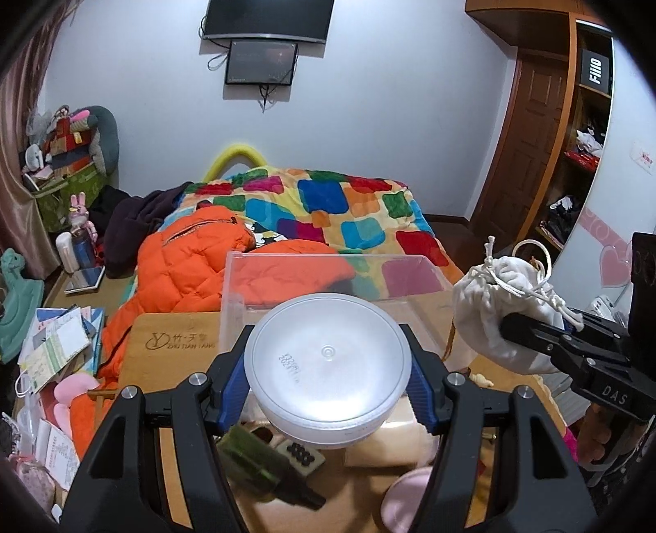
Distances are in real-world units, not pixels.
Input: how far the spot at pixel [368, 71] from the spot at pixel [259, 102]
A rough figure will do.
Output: 74 cm
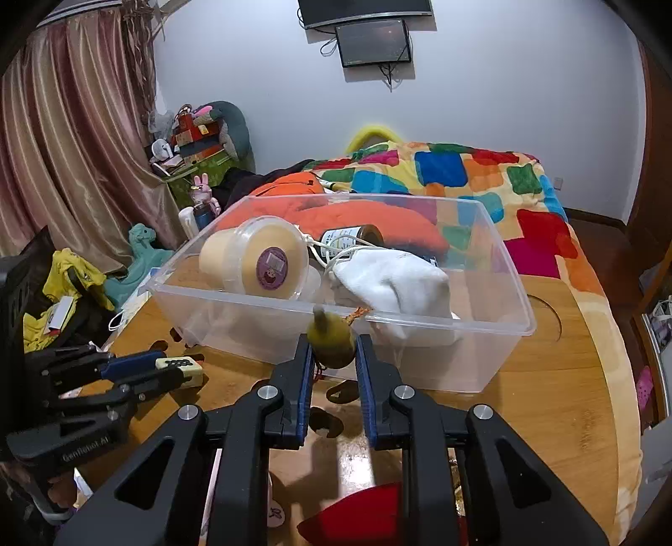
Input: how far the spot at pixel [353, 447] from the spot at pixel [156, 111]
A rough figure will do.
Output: 234 cm
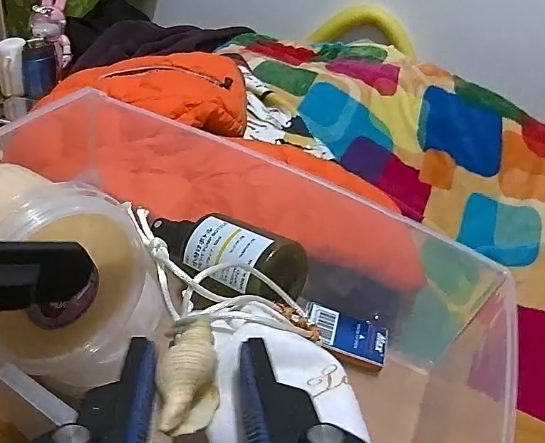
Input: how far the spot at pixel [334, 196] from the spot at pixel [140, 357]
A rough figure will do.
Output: 13 cm
